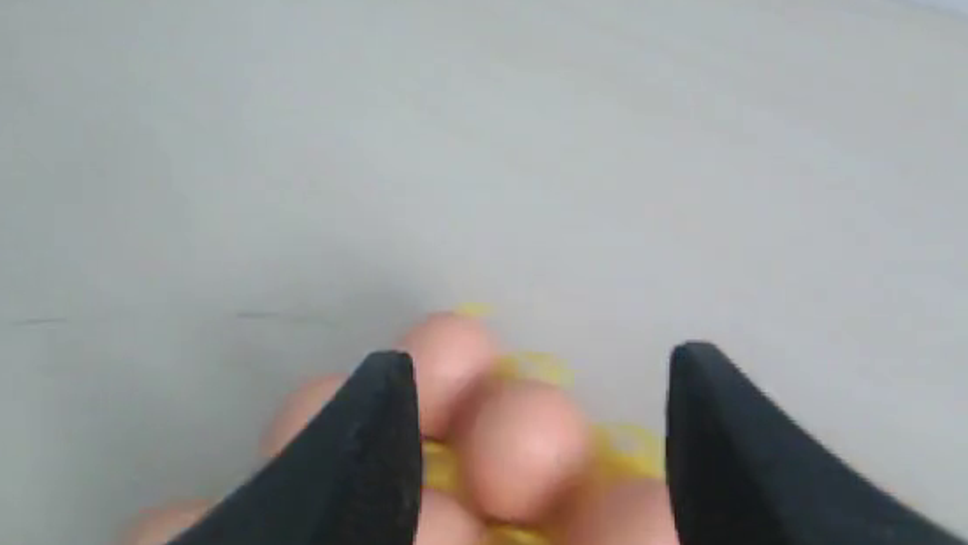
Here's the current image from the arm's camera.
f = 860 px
Q: Teleop here, how wide is the brown egg at pixel (522, 445) so I can set the jaws?
A: 4.2 centimetres
Q: What depth does the camera see the brown egg at pixel (522, 445) at?
A: 25.8 centimetres
